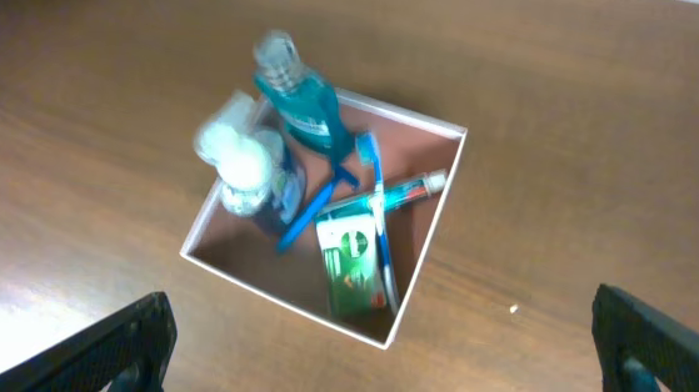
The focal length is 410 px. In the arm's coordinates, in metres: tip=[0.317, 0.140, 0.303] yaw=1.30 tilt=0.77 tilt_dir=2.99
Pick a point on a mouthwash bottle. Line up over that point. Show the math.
Mouthwash bottle: pixel (298, 90)
Spot straight below the gripper: (401, 310)
Gap right in the picture ≈ -0.079 m
Gap up in the picture ≈ 0.168 m
Picture right, in the arm's axes = (cos(yaw), sin(yaw)) = (cos(1.30), sin(1.30)) = (0.267, 0.964)
Picture up, in the arm's axes = (-sin(yaw), cos(yaw)) = (-0.964, 0.267)
Move = gap right × picture right + gap up × picture up = -0.079 × (0.267, 0.964) + 0.168 × (-0.964, 0.267) = (-0.183, -0.031) m
Target = tip + move = (0.317, 0.140) + (-0.183, -0.031) = (0.134, 0.109) m
Distance to move = √((-0.183)² + (-0.031)²) = 0.186 m
Lined up before the move (within 0.02 m)? 0.186 ≥ 0.02, so no
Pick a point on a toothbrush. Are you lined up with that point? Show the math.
Toothbrush: pixel (367, 141)
Spot straight below the gripper: (401, 310)
Gap right in the picture ≈ -0.035 m
Gap up in the picture ≈ 0.168 m
Picture right, in the arm's axes = (cos(yaw), sin(yaw)) = (cos(1.30), sin(1.30)) = (0.267, 0.964)
Picture up, in the arm's axes = (-sin(yaw), cos(yaw)) = (-0.964, 0.267)
Move = gap right × picture right + gap up × picture up = -0.035 × (0.267, 0.964) + 0.168 × (-0.964, 0.267) = (-0.171, 0.011) m
Target = tip + move = (0.317, 0.140) + (-0.171, 0.011) = (0.146, 0.151) m
Distance to move = √((-0.171)² + 0.011²) = 0.171 m
Lined up (within 0.02 m)? 0.171 ≥ 0.02, so no
